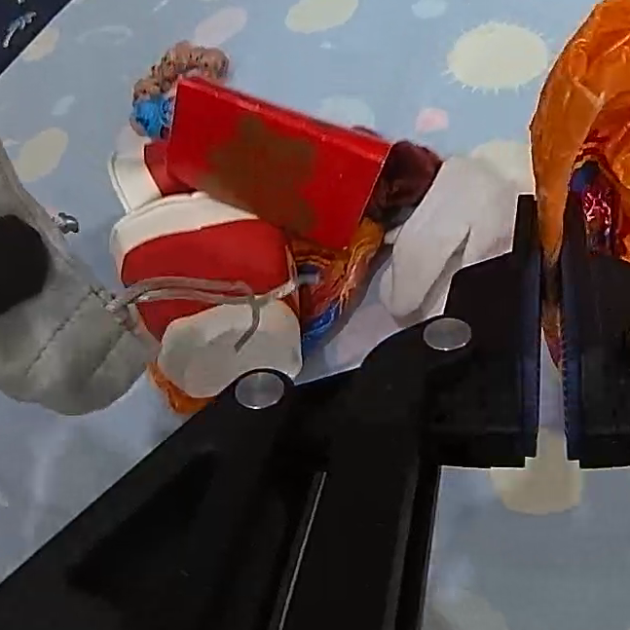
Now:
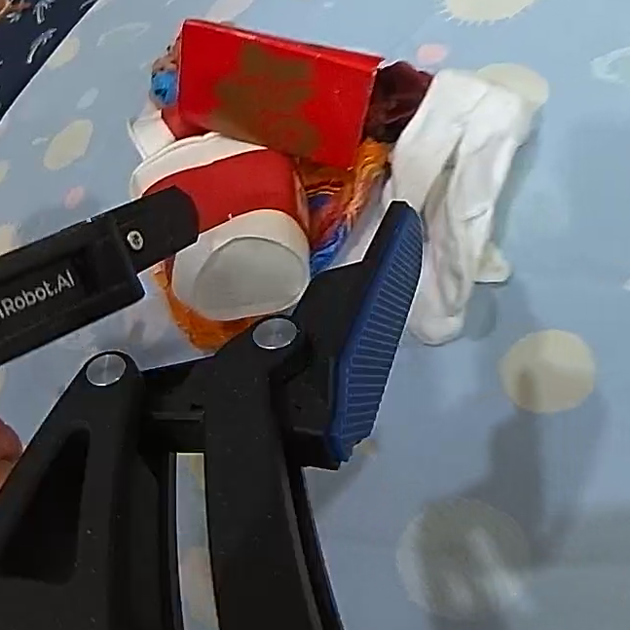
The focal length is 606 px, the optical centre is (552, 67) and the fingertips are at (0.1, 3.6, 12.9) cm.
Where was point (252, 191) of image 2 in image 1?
[244, 268]
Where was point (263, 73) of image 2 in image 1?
[262, 145]
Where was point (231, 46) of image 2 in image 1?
[230, 114]
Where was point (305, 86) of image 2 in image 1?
[306, 164]
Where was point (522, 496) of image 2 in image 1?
[507, 590]
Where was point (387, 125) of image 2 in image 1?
[386, 208]
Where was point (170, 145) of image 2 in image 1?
[156, 201]
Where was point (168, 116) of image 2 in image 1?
[154, 162]
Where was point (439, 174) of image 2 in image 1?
[441, 274]
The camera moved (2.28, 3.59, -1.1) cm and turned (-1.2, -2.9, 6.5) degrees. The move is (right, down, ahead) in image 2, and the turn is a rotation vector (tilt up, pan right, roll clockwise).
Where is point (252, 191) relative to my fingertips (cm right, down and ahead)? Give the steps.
Same point in image 1: (244, 268)
Lens distortion: too large to triangulate
Depth ≈ 22.2 cm
Right of the camera ≈ -12.2 cm
Down from the camera ≈ 5.1 cm
From the fingertips = (right, down, depth) - fingertips = (-12.2, 5.1, 22.2) - (0.1, 3.6, 12.9) = (-12.3, 1.5, 9.3) cm
Between the fingers? no
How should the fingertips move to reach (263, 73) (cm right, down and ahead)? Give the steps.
Same point in image 1: (262, 145)
Lens distortion: too large to triangulate
Depth ≈ 23.4 cm
Right of the camera ≈ -12.1 cm
Down from the camera ≈ 0.3 cm
From the fingertips = (right, down, depth) - fingertips = (-12.1, 0.3, 23.4) - (0.1, 3.6, 12.9) = (-12.2, -3.3, 10.5) cm
Between the fingers? no
